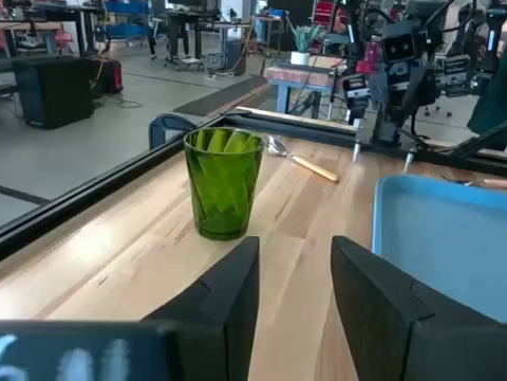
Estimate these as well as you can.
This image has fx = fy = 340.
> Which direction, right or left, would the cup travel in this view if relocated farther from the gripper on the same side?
Left.
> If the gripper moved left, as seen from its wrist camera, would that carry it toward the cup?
Yes.
